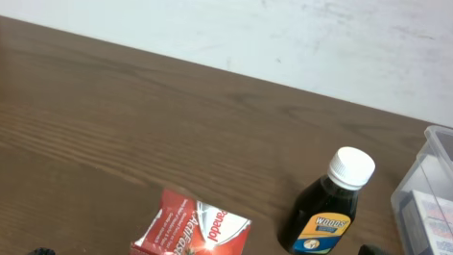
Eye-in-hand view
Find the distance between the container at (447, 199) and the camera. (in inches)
about 11.4 inches
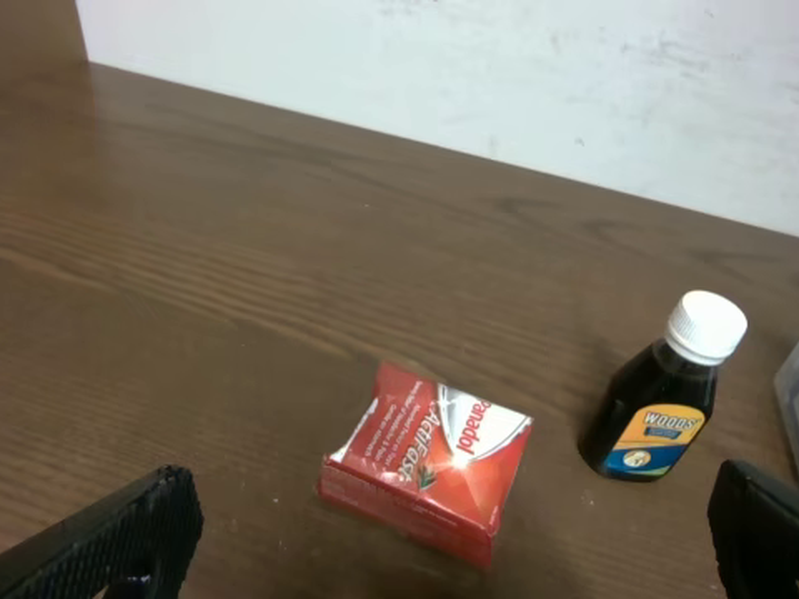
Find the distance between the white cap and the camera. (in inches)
about 9.2 inches
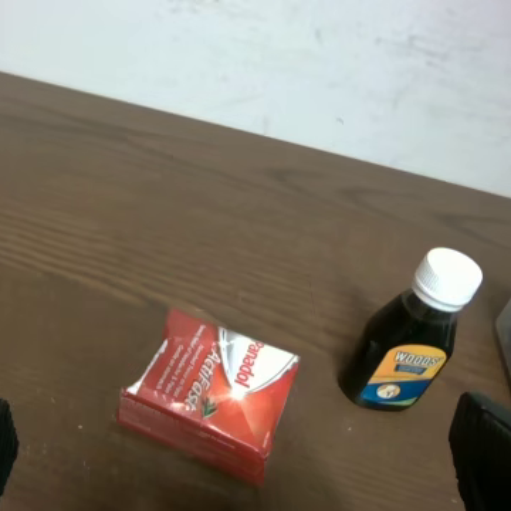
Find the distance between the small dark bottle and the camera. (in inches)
about 10.3 inches
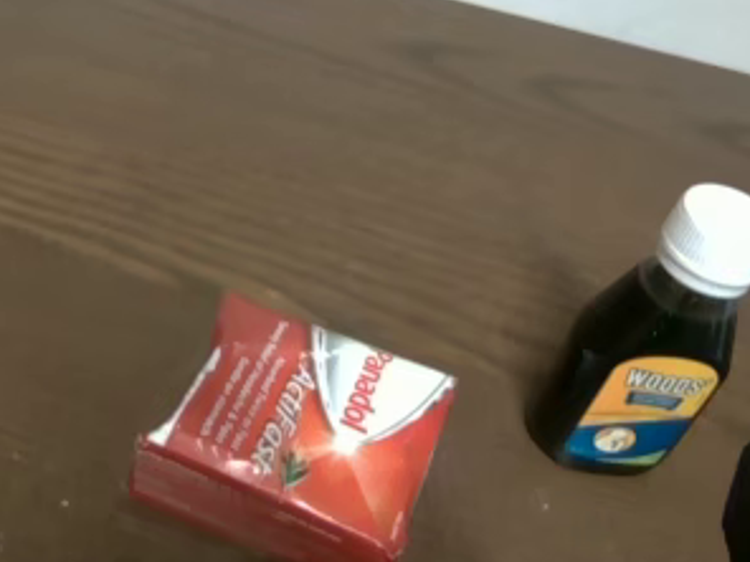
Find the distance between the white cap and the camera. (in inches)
about 9.2 inches
